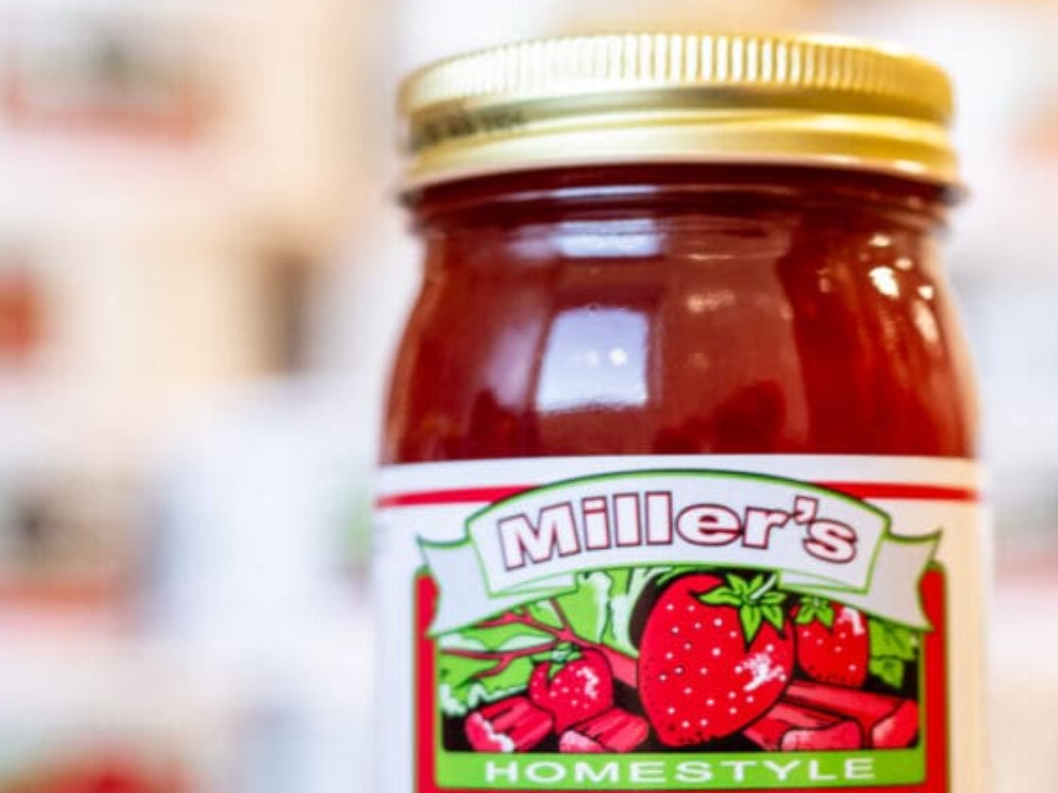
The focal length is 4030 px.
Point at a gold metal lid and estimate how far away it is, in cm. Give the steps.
Position in the image: (673, 108)
Edges: (401, 108), (951, 102)
Size in the image = √((951 - 401)² + (108 - 102)²) = 550 px
Real size ≈ 6.8 cm
Distance = focal length · real size / size in the image = 4030 · 6.8 / 550 = 49.8 cm
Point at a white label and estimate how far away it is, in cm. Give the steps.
Position in the image: (682, 708)
Edges: (382, 708), (981, 703)
Size in the image = √((981 - 382)² + (708 - 703)²) = 599 px
Real size ≈ 7.3 cm
Distance = focal length · real size / size in the image = 4030 · 7.3 / 599 = 49.1 cm
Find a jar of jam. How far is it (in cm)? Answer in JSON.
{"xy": [677, 622], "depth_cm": 48.3}
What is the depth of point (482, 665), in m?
0.496
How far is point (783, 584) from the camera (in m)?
0.488
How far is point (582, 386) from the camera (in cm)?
49.1
